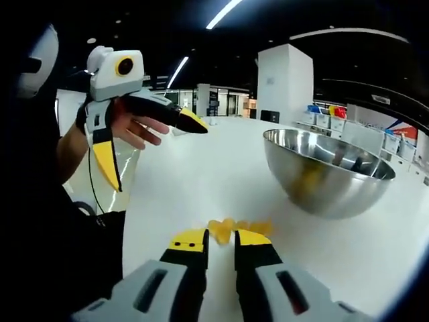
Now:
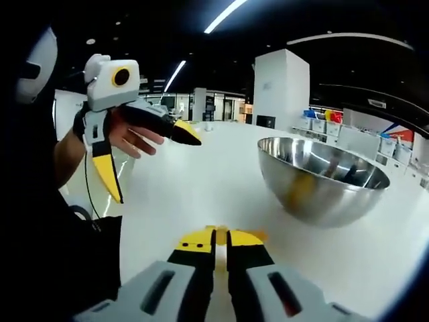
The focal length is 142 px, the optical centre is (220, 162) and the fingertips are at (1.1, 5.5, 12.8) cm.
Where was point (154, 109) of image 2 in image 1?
[158, 98]
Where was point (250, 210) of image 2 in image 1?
[257, 203]
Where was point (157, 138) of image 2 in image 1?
[162, 128]
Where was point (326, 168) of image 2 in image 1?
[332, 159]
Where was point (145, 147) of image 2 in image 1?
[150, 138]
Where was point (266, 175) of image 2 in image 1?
[272, 165]
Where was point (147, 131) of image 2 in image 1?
[151, 121]
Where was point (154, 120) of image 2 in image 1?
[159, 109]
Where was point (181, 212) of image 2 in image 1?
[186, 206]
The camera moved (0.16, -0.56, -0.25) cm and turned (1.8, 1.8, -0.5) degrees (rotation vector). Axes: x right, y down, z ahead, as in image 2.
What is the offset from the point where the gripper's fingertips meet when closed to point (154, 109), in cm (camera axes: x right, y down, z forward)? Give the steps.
Match in image 1: (158, 98)
Lens distortion: too large to triangulate
Depth by eye ~ 18.8 cm
Right of the camera ~ -10.1 cm
Down from the camera ~ -8.1 cm
Offset = (right, down, depth) - fingertips = (-10.1, -8.1, 18.8) - (1.1, 5.5, 12.8) = (-11.2, -13.6, 6.0) cm
Between the fingers? no
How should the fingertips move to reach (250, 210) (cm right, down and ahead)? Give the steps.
Match in image 1: (257, 203)
Lens distortion: small
With the camera's turn undone = (257, 203) rotated by (-1.8, -1.8, 0.5) degrees = (252, 208)
Disparity in x = 252 - 250 = 2 px, too small to triangulate
Depth by eye ~ 18.9 cm
Right of the camera ~ 4.2 cm
Down from the camera ~ 6.8 cm
Offset = (right, down, depth) - fingertips = (4.2, 6.8, 18.9) - (1.1, 5.5, 12.8) = (3.1, 1.3, 6.1) cm
Between the fingers? no
